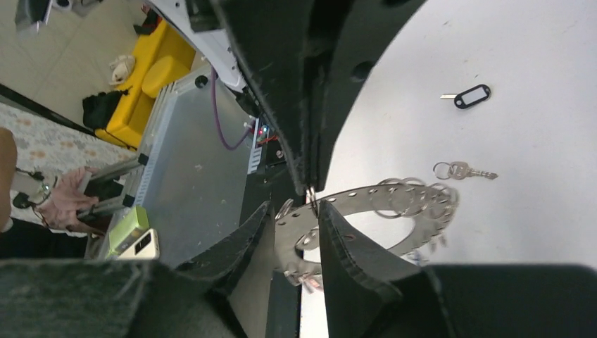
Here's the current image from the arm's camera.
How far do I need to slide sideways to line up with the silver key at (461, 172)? Something like 20.5 cm to the right.
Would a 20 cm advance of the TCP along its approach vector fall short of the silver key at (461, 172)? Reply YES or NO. NO
